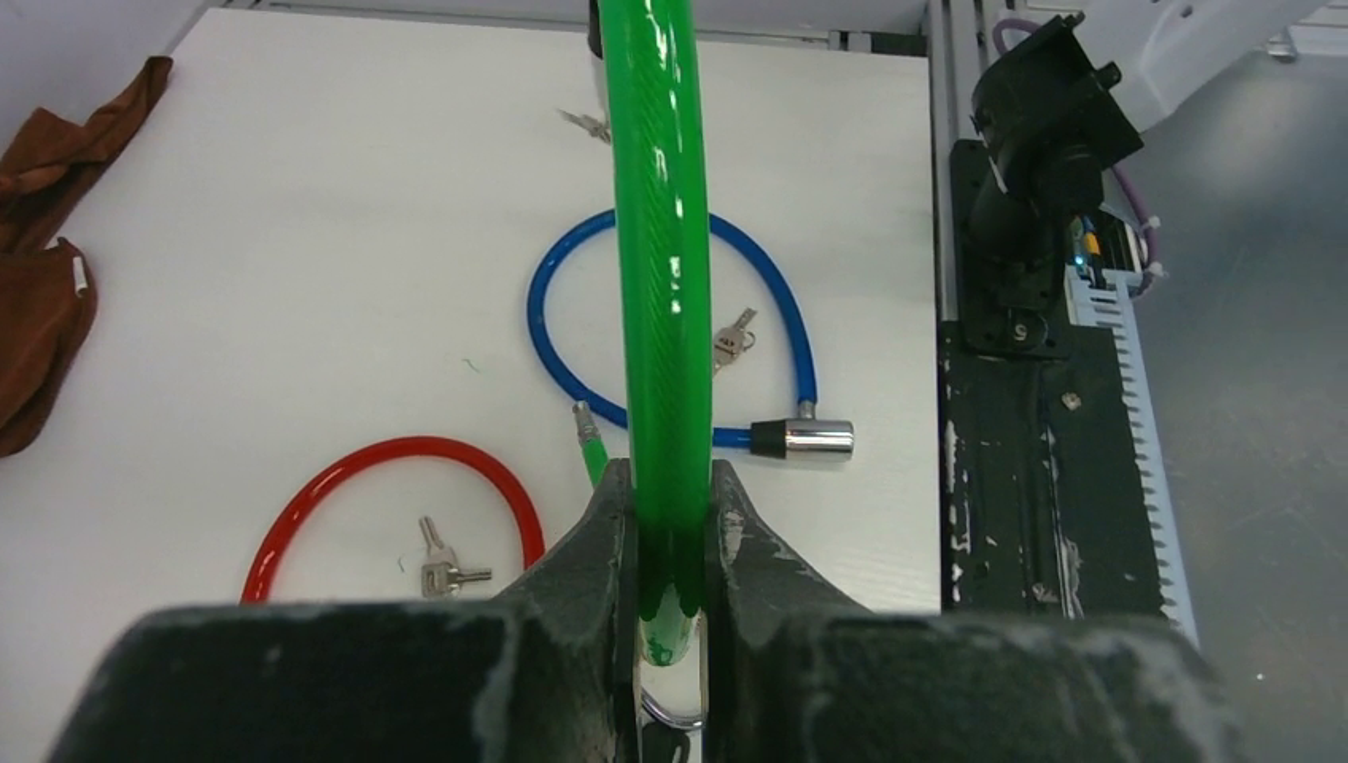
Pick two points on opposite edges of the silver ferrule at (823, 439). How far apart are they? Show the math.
Real size ≈ 4.0 cm
Edge pixels: (786, 439), (854, 439)
Size in pixels = 854 − 786 = 68 px
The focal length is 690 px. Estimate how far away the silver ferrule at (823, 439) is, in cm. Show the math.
Distance from the camera = focal length × real size / size in pixels = 690 × 4.0 / 68 = 40.6 cm
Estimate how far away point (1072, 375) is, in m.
0.44
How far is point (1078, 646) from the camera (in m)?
0.03
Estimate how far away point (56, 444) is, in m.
0.44
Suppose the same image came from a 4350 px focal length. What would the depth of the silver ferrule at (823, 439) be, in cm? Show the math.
Distance from the camera = focal length × real size / size in pixels = 4350 × 4.0 / 68 = 255.9 cm
